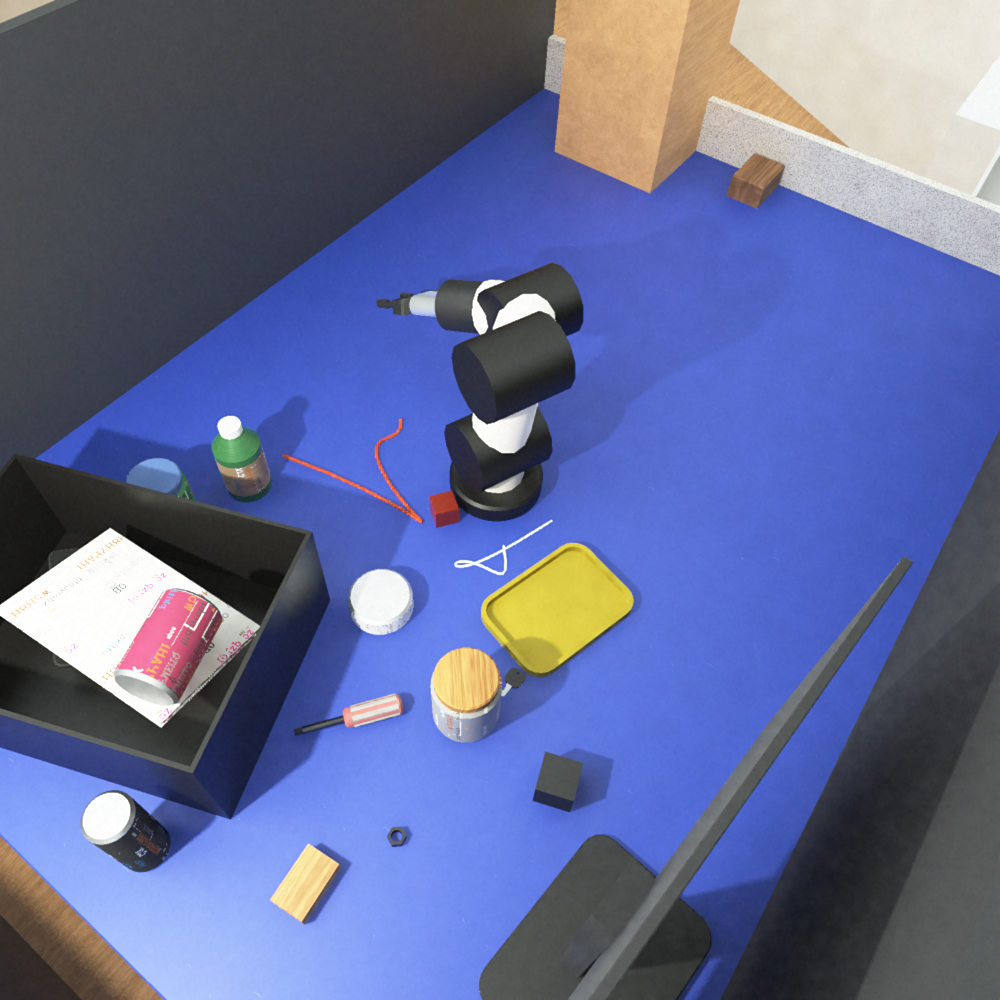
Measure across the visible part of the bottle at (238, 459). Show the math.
True span ≈ 6.3 cm
Edges: (218, 466), (263, 451)
Span in the image = √((263 − 218)² + (466 − 451)²) = 47 px
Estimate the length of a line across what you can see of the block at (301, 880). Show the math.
True span ≈ 4.5 cm
Edges: (289, 872), (323, 895)
Span in the image = √((323 − 289)² + (895 − 872)²) = 41 px
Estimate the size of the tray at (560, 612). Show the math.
True span ≈ 13.8 cm
Edges: (528, 569), (586, 646)
Span in the image = √((586 − 528)² + (646 − 569)²) = 96 px
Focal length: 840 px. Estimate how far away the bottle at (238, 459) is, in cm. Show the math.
Distance = focal length × true span / span in the image = 840 × 6.3 / 47 = 112.6 cm
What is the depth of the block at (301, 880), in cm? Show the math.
Distance = focal length × true span / span in the image = 840 × 4.5 / 41 = 92.2 cm
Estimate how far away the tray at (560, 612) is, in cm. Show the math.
Distance = focal length × true span / span in the image = 840 × 13.8 / 96 = 120.8 cm
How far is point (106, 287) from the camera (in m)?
1.213
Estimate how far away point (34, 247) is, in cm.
109.0
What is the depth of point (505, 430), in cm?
108.4
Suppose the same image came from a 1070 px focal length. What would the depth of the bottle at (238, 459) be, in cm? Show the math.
Distance = focal length × true span / span in the image = 1070 × 6.3 / 47 = 143.4 cm
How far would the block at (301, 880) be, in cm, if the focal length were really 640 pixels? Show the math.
Distance = focal length × true span / span in the image = 640 × 4.5 / 41 = 70.2 cm
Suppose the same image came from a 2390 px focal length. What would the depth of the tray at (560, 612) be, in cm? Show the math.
Distance = focal length × true span / span in the image = 2390 × 13.8 / 96 = 343.6 cm
